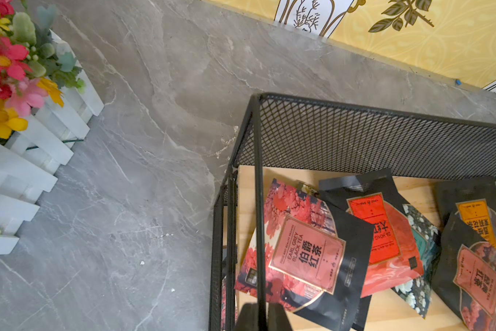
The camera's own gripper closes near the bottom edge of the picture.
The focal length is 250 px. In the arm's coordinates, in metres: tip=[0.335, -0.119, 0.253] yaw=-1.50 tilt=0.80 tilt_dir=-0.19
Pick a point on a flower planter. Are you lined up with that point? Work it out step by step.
Flower planter: at (19, 176)
Going straight down, the gripper lands at: (258, 317)
Gap right in the image ≈ -0.201 m
Gap up in the image ≈ 0.095 m
Image right, in the arm's axes = (cos(yaw), sin(yaw)) = (cos(-1.50), sin(-1.50)) = (0.071, -0.997)
Image up, in the arm's axes = (-sin(yaw), cos(yaw)) = (0.997, 0.071)
Move = gap right × image right + gap up × image up = -0.201 × (0.071, -0.997) + 0.095 × (0.997, 0.071) = (0.080, 0.207) m
New position = tip + move = (0.335, -0.119) + (0.080, 0.207) = (0.415, 0.088) m
Distance to move = √(0.080² + 0.207²) = 0.222 m
Lined up (within 0.02 m)? 0.222 ≥ 0.02, so no
